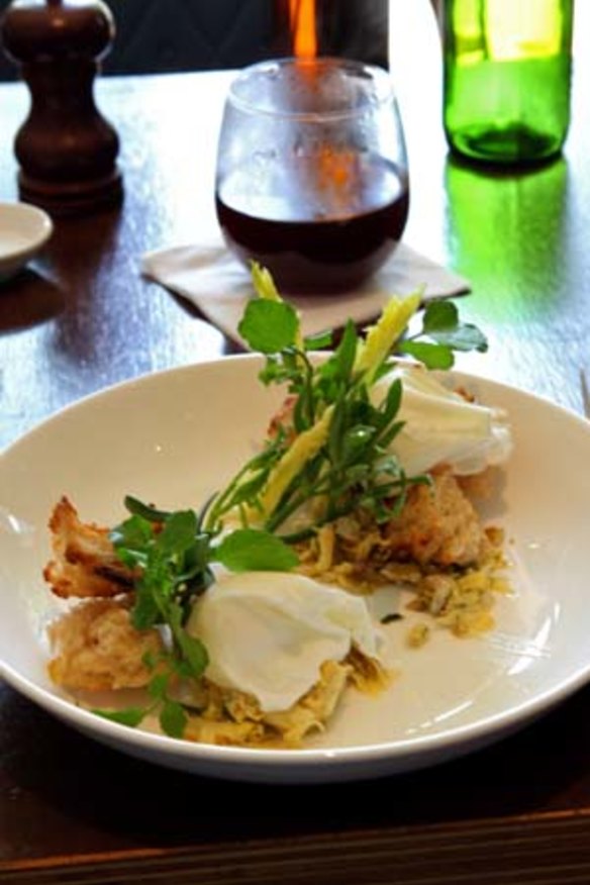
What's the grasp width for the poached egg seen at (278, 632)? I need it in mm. 67 millimeters
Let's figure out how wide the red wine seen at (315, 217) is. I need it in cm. 9.4 centimeters
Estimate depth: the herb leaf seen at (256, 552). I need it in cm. 85.7 centimeters
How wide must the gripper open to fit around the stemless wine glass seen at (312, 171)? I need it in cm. 9.4 centimeters
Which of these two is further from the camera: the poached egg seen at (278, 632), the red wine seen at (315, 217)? the red wine
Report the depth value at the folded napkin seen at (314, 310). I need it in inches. 46.4 inches
